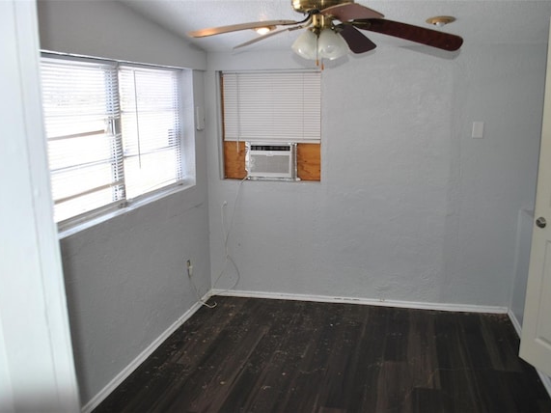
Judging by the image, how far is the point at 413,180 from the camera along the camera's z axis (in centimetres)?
369

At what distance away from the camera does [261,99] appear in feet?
12.8

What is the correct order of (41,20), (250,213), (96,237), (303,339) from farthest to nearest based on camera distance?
(250,213)
(303,339)
(96,237)
(41,20)

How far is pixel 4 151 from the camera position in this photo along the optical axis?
50cm

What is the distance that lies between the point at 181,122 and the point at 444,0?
6.68ft

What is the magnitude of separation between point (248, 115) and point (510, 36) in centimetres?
196

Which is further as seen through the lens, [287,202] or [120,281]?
[287,202]

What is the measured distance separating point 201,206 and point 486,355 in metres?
2.34

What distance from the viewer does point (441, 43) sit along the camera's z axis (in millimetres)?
1793

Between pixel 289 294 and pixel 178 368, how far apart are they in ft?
4.27

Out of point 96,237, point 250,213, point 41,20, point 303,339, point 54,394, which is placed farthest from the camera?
point 250,213

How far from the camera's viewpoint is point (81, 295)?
254 cm

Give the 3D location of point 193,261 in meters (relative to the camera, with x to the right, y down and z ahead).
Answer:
(-0.65, 0.44, 3.86)

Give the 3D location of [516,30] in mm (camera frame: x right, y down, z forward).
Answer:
(1538, -1122, 3098)

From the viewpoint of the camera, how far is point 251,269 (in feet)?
13.5

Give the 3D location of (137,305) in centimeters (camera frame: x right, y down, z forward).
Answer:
(-87, 62, 308)

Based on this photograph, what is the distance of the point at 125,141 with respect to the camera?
120 inches

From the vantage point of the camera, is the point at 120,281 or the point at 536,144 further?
the point at 536,144

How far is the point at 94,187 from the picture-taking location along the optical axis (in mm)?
2752

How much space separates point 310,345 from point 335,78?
6.38ft

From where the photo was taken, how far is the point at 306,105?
150 inches

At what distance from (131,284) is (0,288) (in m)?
2.58

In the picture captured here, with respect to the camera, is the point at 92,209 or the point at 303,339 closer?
the point at 92,209
